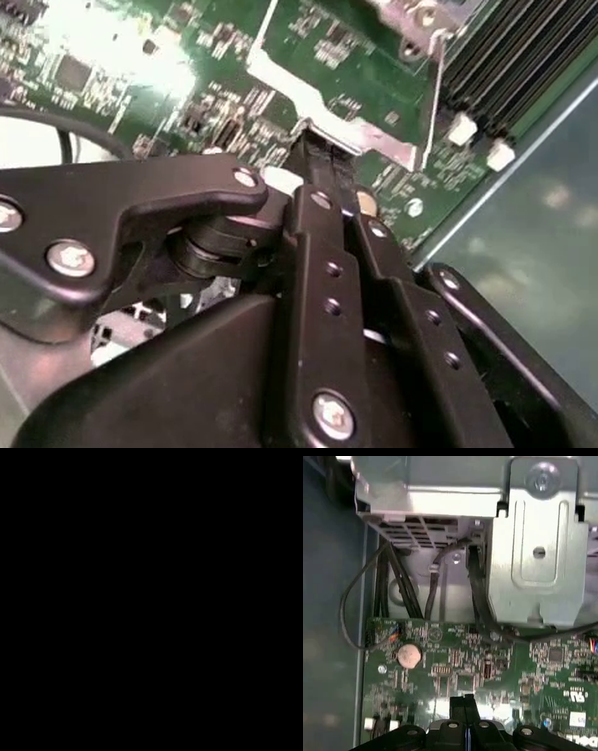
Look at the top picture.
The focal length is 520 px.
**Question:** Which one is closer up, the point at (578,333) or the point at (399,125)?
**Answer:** the point at (578,333)

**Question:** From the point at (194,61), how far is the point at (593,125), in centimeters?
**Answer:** 14.6 centimetres

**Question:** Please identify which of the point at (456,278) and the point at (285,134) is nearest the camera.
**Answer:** the point at (456,278)

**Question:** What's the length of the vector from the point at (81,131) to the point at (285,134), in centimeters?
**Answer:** 7.7 centimetres

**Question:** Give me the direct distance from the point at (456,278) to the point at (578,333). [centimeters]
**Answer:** 7.5 centimetres

